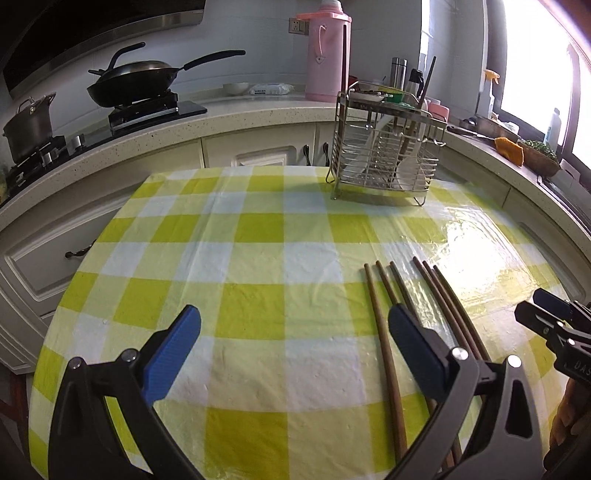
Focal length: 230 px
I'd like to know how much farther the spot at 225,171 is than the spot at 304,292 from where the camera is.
The additional distance from the camera to the spot at 225,171, beyond the spot at 304,292, is 190 mm.
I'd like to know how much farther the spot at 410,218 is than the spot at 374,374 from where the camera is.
The additional distance from the camera to the spot at 410,218, beyond the spot at 374,374, is 159 mm.
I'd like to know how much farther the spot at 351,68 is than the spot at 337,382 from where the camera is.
The additional distance from the camera to the spot at 351,68, beyond the spot at 337,382, is 740 mm.
